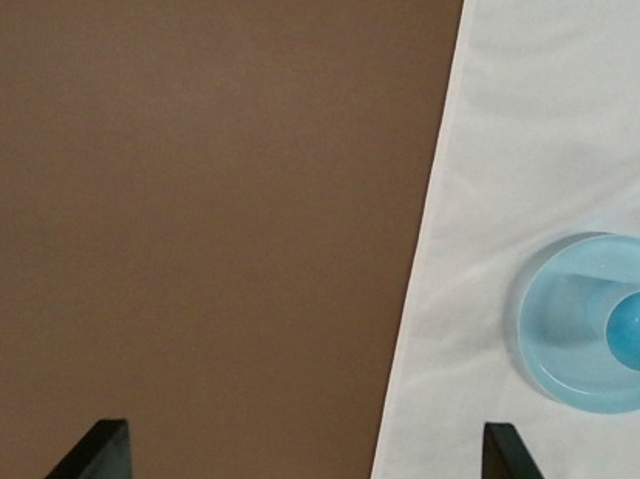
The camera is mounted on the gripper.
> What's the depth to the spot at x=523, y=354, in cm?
60.8 centimetres.
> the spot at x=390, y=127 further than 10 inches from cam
Yes
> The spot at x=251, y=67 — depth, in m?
Estimated at 0.607 metres.
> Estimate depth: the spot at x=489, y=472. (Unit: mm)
147 millimetres, roughly.
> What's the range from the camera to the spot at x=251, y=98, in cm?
Depth: 61.1 centimetres.
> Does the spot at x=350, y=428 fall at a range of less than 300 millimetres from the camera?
No
